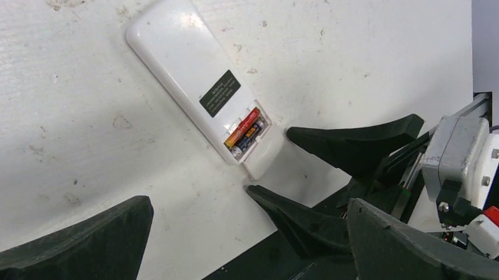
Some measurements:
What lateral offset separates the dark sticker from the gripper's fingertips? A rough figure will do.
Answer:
left: 2 cm
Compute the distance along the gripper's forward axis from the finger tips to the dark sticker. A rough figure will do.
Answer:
13 cm
